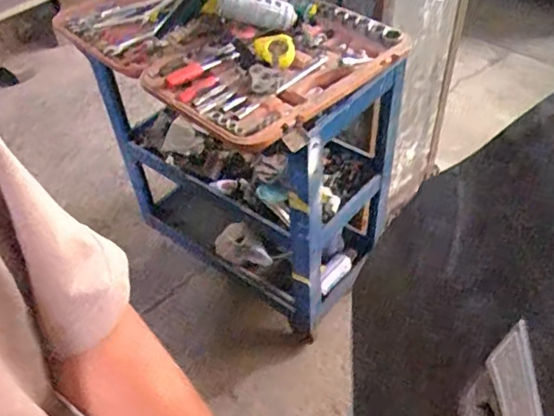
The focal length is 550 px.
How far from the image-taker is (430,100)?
1.693m

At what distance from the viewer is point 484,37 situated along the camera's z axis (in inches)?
101.89

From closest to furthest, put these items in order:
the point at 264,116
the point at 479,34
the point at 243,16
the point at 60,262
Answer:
the point at 60,262
the point at 264,116
the point at 243,16
the point at 479,34

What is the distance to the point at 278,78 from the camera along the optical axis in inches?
41.67

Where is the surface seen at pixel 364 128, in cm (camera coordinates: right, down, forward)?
(23.1, -21.0, 143.5)

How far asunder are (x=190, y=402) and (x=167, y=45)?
3.120 feet

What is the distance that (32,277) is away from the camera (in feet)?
1.066

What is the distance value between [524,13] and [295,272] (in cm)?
188.5

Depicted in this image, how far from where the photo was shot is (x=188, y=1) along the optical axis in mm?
1197

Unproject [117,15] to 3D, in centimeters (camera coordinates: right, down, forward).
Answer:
(-38.6, -46.4, 131.9)

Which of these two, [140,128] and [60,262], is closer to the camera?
[60,262]

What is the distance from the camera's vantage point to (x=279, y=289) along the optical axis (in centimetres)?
156.1

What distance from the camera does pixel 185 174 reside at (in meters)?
1.452

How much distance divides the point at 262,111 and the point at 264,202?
0.362m

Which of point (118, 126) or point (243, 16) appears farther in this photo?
point (118, 126)

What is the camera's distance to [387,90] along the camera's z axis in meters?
1.224

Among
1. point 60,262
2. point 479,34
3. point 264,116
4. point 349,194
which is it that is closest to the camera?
point 60,262

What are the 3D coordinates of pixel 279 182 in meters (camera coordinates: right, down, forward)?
(0.006, -0.063, 1.359)

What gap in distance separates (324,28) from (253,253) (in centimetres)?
68.8

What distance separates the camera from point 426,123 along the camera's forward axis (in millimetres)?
1755

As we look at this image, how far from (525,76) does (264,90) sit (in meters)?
1.802

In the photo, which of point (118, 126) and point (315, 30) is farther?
point (118, 126)

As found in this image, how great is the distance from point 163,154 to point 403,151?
790mm
